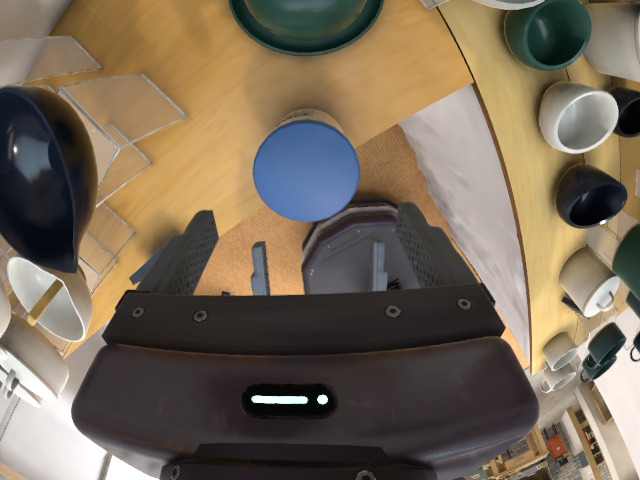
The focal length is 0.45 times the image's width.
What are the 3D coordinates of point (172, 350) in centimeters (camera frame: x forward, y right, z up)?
(6.3, -3.7, -2.8)

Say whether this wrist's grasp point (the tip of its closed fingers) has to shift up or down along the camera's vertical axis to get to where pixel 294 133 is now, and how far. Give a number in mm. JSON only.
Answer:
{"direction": "up", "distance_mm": 66}

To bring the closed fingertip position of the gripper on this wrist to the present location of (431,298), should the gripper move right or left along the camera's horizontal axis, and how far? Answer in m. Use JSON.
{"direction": "right", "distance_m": 0.039}

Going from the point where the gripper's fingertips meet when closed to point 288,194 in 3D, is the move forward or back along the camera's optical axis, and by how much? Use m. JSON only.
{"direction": "forward", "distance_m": 0.064}

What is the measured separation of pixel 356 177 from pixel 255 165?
7.8 centimetres

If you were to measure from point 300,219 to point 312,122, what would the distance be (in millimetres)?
80

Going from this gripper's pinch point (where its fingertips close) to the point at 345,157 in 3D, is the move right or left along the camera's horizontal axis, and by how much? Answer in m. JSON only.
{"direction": "right", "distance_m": 0.027}

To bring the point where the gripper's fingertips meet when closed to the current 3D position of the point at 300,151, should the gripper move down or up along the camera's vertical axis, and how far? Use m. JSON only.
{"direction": "up", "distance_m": 0.055}

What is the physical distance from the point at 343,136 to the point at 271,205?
3.12 inches

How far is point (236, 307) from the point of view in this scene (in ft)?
0.24

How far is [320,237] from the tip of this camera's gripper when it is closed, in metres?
0.81

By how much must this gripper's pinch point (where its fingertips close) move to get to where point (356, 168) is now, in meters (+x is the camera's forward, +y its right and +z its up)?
(0.053, 0.036, 0.044)

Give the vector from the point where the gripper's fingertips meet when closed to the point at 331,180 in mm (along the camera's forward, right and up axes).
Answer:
(58, 17, 35)

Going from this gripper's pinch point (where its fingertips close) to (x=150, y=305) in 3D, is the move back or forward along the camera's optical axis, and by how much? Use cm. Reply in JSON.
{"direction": "back", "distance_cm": 9.0}

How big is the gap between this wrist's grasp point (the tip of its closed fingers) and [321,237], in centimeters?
80.8

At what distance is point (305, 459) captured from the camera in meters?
0.04

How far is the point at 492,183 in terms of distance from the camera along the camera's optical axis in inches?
16.56

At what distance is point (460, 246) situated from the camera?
1.07 meters

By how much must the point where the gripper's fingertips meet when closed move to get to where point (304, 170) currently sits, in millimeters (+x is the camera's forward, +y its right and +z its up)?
(53, -3, 42)

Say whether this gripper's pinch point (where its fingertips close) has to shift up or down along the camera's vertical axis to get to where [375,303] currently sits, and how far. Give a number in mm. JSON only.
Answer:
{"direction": "down", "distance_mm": 28}
